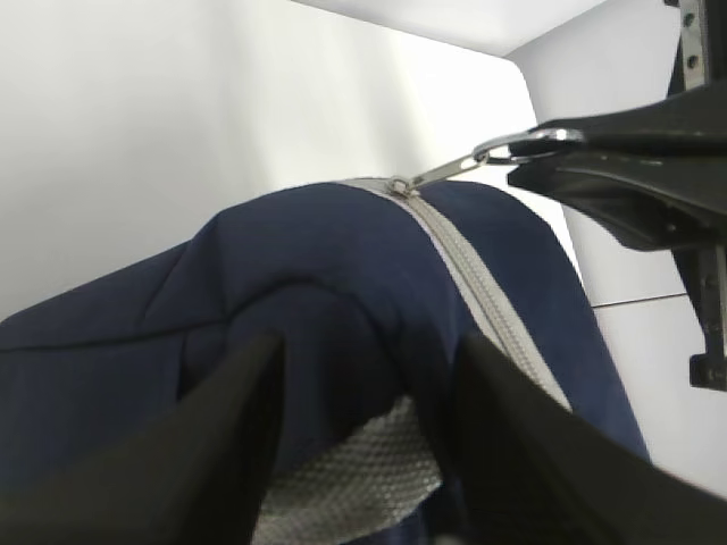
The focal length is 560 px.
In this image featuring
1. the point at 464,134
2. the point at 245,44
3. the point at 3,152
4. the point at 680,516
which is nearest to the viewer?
the point at 680,516

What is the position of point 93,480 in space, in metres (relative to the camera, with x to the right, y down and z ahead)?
(-0.032, 0.027, 0.068)

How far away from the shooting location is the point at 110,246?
1.005ft

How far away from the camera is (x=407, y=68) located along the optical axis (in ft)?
1.783

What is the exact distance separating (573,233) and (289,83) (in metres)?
0.469

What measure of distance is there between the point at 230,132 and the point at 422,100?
0.233m

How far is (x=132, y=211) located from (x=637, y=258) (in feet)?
2.068

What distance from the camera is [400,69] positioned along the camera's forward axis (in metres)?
0.536

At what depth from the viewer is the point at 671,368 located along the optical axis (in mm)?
727

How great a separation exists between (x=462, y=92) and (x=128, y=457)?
1.917 ft

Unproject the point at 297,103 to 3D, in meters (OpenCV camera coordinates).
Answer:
(-0.051, -0.116, 0.432)

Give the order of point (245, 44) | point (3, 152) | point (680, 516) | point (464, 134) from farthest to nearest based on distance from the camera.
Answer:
1. point (464, 134)
2. point (245, 44)
3. point (3, 152)
4. point (680, 516)

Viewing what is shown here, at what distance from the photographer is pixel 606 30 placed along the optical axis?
0.669 m

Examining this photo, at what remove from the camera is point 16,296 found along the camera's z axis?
0.270 meters

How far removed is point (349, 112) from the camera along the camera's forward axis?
46.9 cm

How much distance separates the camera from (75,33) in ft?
1.066

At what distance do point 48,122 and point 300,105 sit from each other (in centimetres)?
18.4

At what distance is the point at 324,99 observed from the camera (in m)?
0.454

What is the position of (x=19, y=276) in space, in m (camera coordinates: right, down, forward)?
(-0.167, 0.011, 0.273)

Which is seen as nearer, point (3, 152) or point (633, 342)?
point (3, 152)

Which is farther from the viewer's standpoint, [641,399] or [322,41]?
[641,399]

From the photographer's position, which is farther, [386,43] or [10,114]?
[386,43]

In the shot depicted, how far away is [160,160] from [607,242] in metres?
0.588
